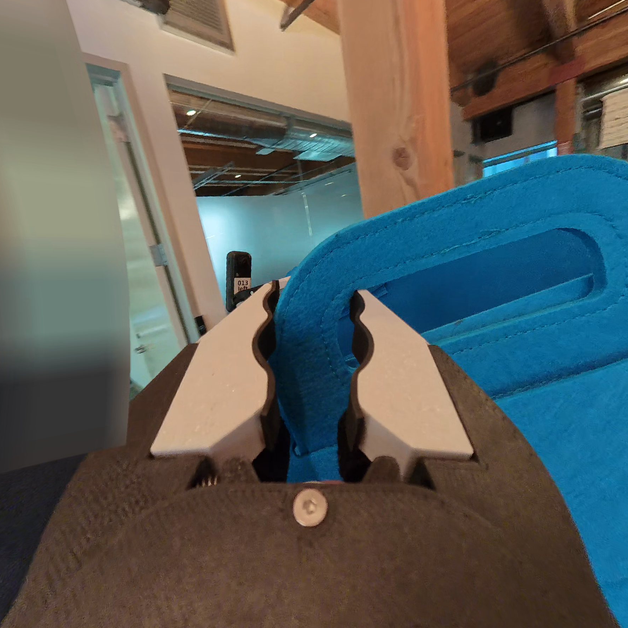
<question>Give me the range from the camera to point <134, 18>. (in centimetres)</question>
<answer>131.5 cm</answer>
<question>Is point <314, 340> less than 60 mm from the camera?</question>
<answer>No</answer>
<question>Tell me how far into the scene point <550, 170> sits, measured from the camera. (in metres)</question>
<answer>0.108 m</answer>
